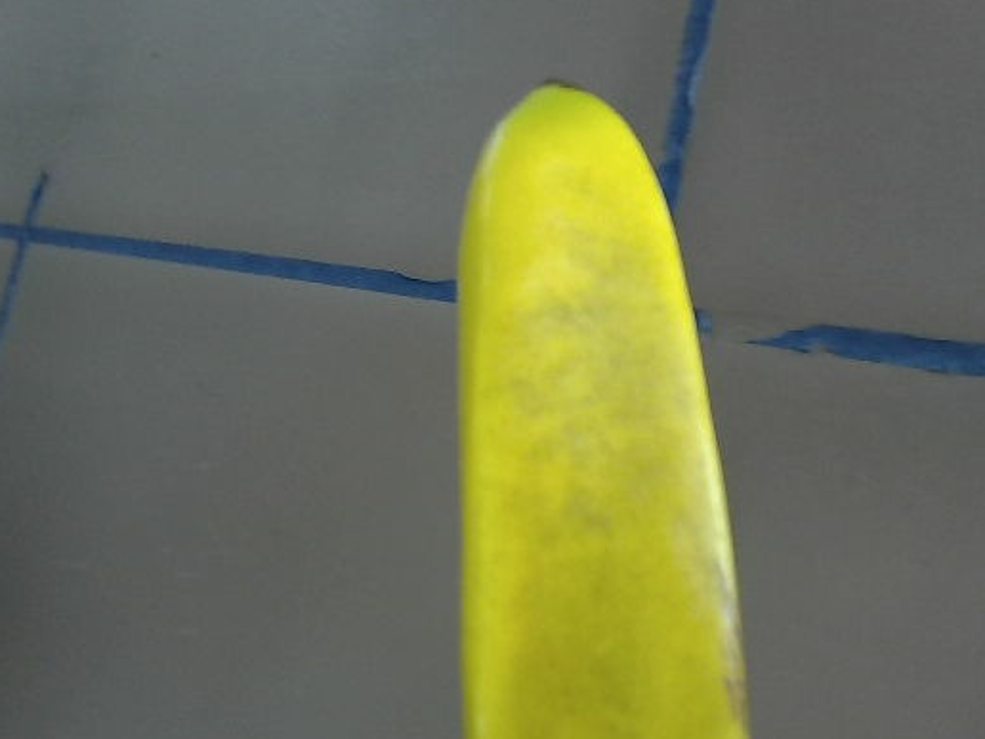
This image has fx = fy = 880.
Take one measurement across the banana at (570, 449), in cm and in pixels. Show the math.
True span ≈ 3.6 cm
Opposite edges: (462, 453), (714, 445)
Apparent span = sqrt((714 - 462)^2 + (453 - 445)^2) = 252 px
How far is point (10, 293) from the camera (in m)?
0.520
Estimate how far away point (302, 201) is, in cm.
41.3
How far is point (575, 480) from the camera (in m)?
0.116
